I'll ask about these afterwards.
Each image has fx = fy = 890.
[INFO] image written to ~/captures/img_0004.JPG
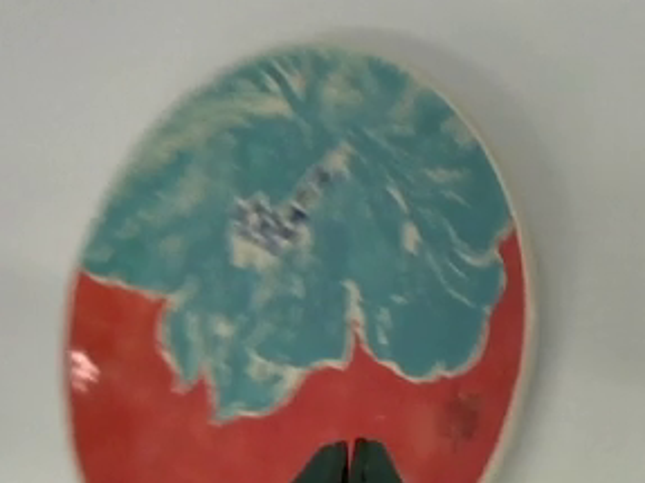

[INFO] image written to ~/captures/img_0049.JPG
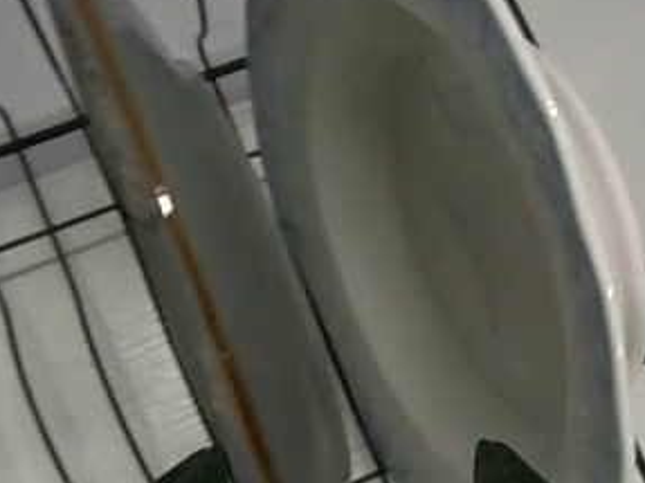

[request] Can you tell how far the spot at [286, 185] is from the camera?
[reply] about 31.5 cm
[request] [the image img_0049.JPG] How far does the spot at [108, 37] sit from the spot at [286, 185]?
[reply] about 15.7 cm
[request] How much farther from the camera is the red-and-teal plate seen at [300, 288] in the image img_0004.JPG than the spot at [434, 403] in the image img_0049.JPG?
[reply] 4.5 cm
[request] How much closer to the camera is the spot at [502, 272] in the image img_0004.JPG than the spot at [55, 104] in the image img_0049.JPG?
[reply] 11.1 cm
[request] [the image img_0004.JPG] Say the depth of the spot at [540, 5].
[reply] about 32.0 cm
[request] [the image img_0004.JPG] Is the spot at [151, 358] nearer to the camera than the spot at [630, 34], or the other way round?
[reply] the spot at [630, 34]
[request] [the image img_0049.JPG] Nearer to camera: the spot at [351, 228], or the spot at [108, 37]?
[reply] the spot at [108, 37]
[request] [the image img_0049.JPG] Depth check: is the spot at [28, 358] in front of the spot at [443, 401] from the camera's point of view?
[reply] no
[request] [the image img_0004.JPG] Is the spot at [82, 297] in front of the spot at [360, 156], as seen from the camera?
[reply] no
